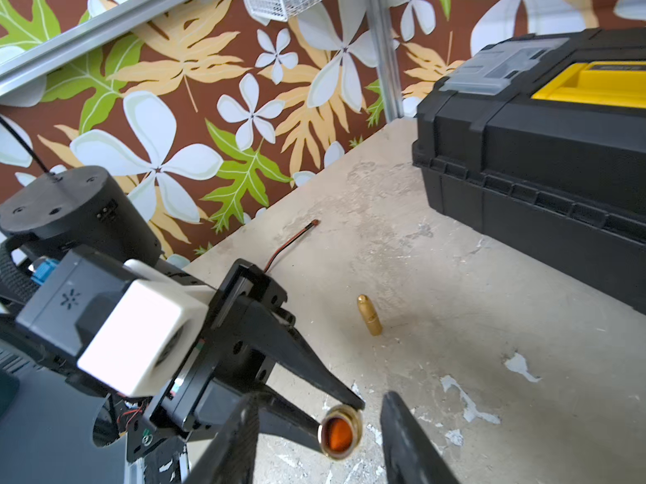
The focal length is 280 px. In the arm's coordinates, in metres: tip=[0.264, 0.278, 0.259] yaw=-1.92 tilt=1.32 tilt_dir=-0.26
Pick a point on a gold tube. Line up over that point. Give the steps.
Gold tube: pixel (364, 304)
Where the gripper would land: (347, 441)
Gap right in the picture ≈ -0.006 m (measured in the arm's xy plane; from this camera angle, the point appears right of the landing spot)
Gap up in the picture ≈ 0.174 m
Picture right, in the arm's axes = (cos(yaw), sin(yaw)) = (cos(-1.92), sin(-1.92)) = (-0.342, -0.940)
Picture up, in the arm's axes = (-sin(yaw), cos(yaw)) = (0.940, -0.342)
Move = gap right × picture right + gap up × picture up = -0.006 × (-0.342, -0.940) + 0.174 × (0.940, -0.342) = (0.166, -0.054) m
New position = tip + move = (0.264, 0.278) + (0.166, -0.054) = (0.430, 0.224) m
Length of the move = √(0.166² + (-0.054)²) = 0.175 m
Lined up to begin with (within 0.02 m)? 0.175 ≥ 0.02, so no
